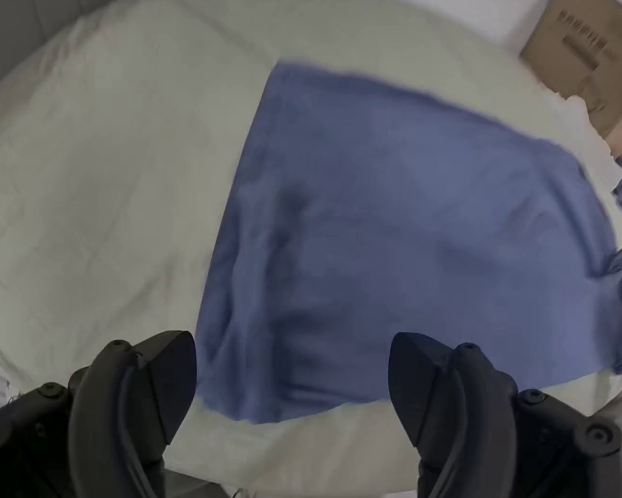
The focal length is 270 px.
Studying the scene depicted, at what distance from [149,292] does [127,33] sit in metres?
0.46

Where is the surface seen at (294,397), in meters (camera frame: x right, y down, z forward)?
(-0.009, 0.093, 0.153)

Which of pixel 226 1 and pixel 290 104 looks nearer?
pixel 290 104

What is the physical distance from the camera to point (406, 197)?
230 millimetres

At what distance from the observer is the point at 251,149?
217mm

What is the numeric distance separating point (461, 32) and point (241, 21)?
0.72m

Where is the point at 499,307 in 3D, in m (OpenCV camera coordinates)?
(0.172, 0.058, 0.207)

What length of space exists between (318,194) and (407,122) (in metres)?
0.16

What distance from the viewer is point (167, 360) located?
0.278ft

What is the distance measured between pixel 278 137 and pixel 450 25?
829 millimetres

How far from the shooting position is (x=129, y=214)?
0.17 metres

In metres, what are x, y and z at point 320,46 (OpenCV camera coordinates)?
(0.018, -0.291, 0.317)

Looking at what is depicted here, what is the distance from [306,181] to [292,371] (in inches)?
5.61

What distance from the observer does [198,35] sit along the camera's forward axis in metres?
0.29

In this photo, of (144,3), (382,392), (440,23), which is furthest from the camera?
(440,23)

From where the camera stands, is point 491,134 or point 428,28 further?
point 428,28

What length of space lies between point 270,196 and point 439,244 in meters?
0.15

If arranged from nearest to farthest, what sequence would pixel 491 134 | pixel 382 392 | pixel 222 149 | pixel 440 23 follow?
1. pixel 382 392
2. pixel 222 149
3. pixel 491 134
4. pixel 440 23

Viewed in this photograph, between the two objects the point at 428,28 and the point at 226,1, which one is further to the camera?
the point at 428,28

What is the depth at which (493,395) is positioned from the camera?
0.06 m

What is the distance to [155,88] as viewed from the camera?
232mm

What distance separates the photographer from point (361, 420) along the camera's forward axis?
0.509 feet

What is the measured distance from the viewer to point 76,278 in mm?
148
